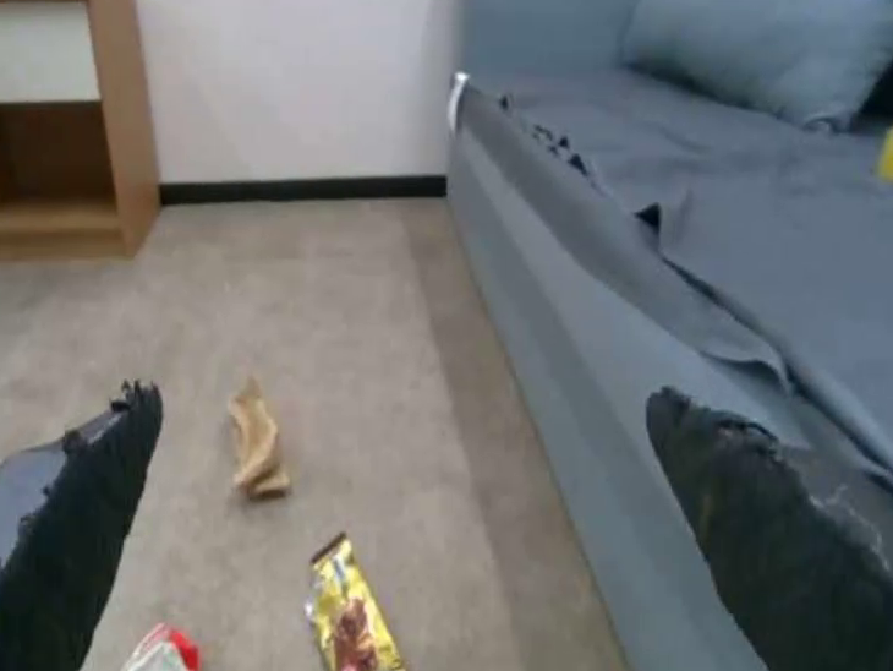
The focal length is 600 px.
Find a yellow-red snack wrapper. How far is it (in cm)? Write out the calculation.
Location: (352, 632)
Edge pixels: (322, 654), (386, 626)
Size in the image = √((386 − 322)² + (654 − 626)²) = 70 px
Real size ≈ 7.1 cm
Distance from the camera = focal length × real size / size in the image = 600 × 7.1 / 70 = 60.9 cm
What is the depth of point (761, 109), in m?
0.972
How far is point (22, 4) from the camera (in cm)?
120.7
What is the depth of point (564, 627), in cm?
66.2
